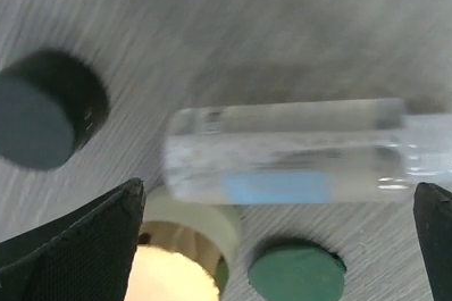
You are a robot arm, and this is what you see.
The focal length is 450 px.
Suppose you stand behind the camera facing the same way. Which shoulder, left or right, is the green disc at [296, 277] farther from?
left
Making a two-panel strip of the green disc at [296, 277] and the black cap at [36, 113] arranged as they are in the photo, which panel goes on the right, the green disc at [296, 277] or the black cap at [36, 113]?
the green disc
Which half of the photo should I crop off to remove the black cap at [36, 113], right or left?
left
